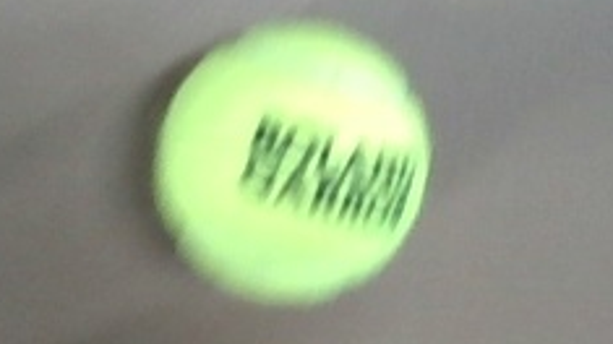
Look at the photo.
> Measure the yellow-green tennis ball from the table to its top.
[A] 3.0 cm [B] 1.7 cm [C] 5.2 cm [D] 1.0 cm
C
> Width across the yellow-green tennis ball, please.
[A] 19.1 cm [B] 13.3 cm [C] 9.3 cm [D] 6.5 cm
D
